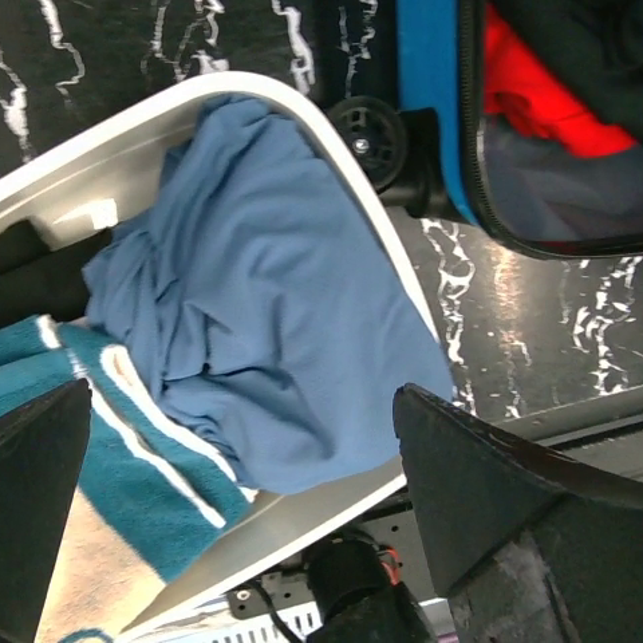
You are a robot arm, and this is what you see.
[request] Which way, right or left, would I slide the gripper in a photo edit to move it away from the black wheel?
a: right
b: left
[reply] b
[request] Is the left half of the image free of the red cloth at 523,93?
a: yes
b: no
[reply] a
